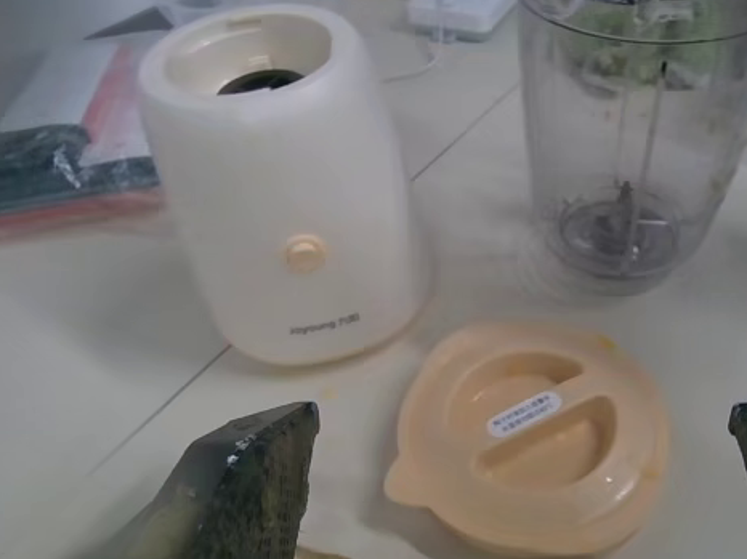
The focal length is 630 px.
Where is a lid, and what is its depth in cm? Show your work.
Location: (536, 430)
Edge pixels: (402, 412), (664, 468)
Size in the image = √((664 - 402)² + (468 - 412)²) = 268 px
Physical size ≈ 12.2 cm
Distance = focal length × physical size / size in the image = 630 × 12.2 / 268 = 28.7 cm
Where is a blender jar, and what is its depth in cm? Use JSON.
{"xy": [646, 80], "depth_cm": 25.3}
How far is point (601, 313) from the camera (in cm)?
36.8
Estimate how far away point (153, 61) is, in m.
0.286
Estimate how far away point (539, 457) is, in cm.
28.5
